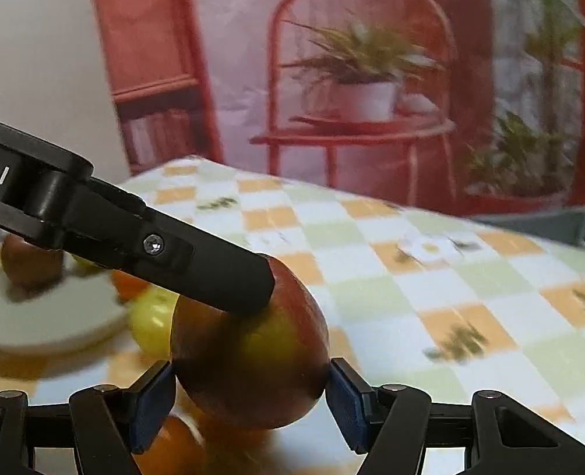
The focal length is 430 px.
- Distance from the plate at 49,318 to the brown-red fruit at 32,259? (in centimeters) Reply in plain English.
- The straight-line distance between the brown-red fruit at 32,259 and the plate at 49,318 is 6.2 centimeters.
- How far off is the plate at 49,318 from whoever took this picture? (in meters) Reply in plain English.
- The estimated depth of the plate at 49,318 from the camera is 0.320 meters.
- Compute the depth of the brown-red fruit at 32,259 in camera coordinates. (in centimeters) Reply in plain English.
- Seen from the camera, the brown-red fruit at 32,259 lies at a depth of 34.2 centimeters.
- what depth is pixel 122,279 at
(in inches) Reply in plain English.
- The distance from the camera to pixel 122,279 is 12.9 inches.
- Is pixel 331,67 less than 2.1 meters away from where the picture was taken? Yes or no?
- Yes.
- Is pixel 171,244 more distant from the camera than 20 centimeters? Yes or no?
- No.
